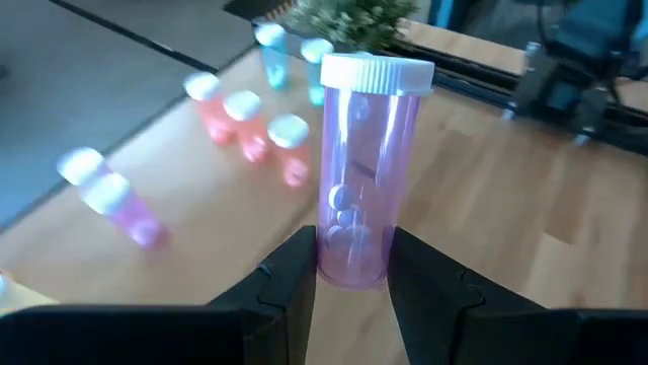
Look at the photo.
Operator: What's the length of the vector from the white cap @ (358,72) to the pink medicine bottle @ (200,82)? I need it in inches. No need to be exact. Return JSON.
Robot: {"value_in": 9}
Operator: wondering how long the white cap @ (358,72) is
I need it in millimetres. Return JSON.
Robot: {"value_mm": 29}
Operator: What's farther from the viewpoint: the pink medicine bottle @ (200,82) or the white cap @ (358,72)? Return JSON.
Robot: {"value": "pink medicine bottle"}
